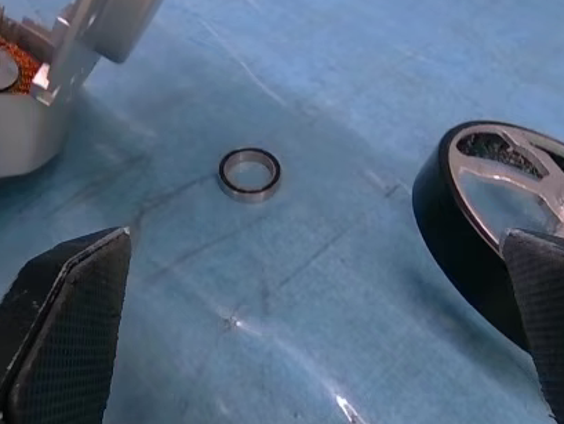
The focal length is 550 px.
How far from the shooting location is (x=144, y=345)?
0.450 feet

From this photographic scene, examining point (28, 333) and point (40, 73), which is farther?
point (40, 73)

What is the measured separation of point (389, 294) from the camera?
0.154 m

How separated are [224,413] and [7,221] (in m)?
0.083

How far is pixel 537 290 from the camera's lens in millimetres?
95

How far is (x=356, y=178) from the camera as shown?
0.594 feet

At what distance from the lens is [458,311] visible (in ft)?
0.508

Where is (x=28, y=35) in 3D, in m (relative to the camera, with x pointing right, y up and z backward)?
(-0.083, 0.058, -0.171)

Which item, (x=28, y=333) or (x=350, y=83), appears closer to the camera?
(x=28, y=333)

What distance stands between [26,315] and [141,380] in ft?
0.234

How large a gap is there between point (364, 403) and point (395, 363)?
0.014 m

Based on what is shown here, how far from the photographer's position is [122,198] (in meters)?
0.162

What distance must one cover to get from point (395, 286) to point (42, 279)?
0.348ft

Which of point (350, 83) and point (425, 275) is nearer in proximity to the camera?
point (425, 275)

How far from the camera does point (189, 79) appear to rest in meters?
0.200

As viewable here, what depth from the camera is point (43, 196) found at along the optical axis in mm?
160

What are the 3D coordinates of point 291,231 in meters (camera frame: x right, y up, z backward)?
(0.003, -0.006, -0.164)
